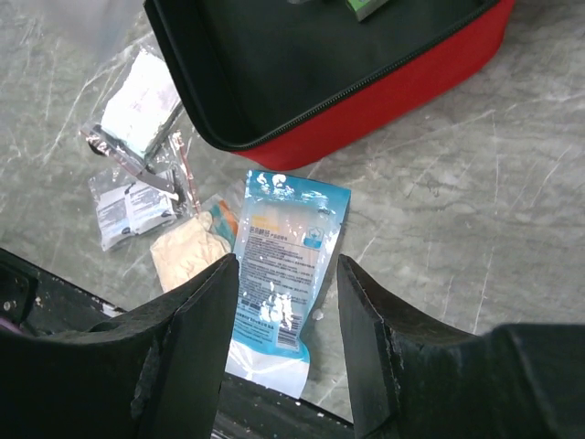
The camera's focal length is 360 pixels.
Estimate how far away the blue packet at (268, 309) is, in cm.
30.3
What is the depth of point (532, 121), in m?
0.26
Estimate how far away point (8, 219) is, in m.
0.44
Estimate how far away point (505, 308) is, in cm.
25.5
